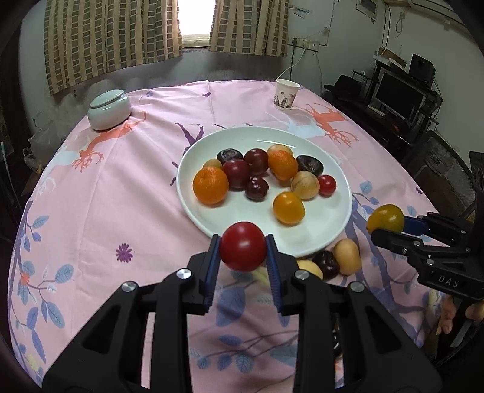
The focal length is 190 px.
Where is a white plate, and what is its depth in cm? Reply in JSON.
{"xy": [321, 230], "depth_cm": 22.5}
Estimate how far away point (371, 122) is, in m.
0.871
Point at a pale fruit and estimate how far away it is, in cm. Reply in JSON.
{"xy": [347, 256], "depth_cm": 17.3}
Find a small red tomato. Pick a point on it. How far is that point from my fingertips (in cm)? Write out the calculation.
Where the fingertips would meet: pixel (241, 240), depth ≈ 13.1 cm
Small red tomato: pixel (327, 185), depth ≈ 25.5 cm
Forward = object depth - fingertip depth = 25.5 - 13.1 = 12.4 cm
Right of the fingertips ≈ 12.6 cm
Down from the fingertips ≈ -4.4 cm
Total distance = sqrt(forward^2 + right^2 + down^2) = sqrt(12.4^2 + 12.6^2 + (-4.4)^2) = 18.2 cm
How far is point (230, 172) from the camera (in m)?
0.246
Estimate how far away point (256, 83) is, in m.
0.633
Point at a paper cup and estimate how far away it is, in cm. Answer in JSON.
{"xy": [286, 93], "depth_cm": 45.2}
